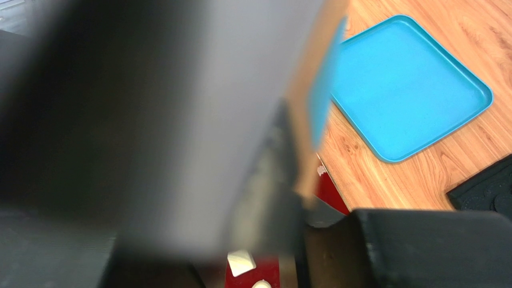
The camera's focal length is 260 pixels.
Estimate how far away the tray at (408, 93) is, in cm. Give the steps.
Actual size ≈ 19.0 cm
Edge pixels: (362, 31), (444, 136)
Apparent size = √((444 − 362)² + (136 − 31)²) = 133 px
Depth = focal length × actual size ÷ apparent size = 260 × 19.0 ÷ 133 = 37.1 cm
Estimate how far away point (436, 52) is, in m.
0.377
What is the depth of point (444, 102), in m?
0.348
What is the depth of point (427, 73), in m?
0.366
